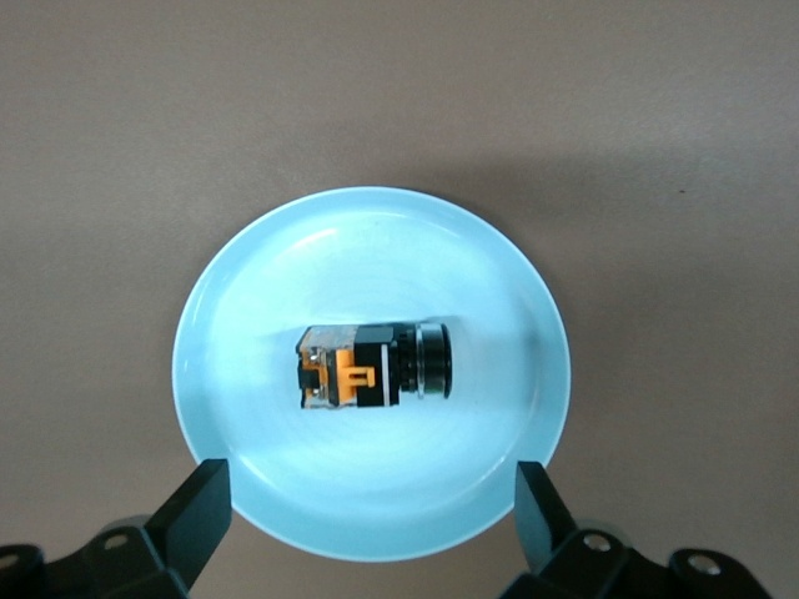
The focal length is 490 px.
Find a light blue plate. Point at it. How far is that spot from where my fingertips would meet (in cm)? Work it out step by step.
Where the fingertips would meet: at (373, 487), depth ≈ 16.4 cm
Light blue plate: at (401, 481), depth ≈ 25.3 cm
Forward = object depth − fingertip depth = 25.3 − 16.4 = 8.9 cm
Right of the fingertips ≈ 0.9 cm
Down from the fingertips ≈ 3.0 cm
Total distance = √(forward² + right² + down²) = √(8.9² + 0.9² + 3.0²) = 9.4 cm
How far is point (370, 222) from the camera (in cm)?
21.9
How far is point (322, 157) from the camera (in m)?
0.223
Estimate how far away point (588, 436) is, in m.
0.254
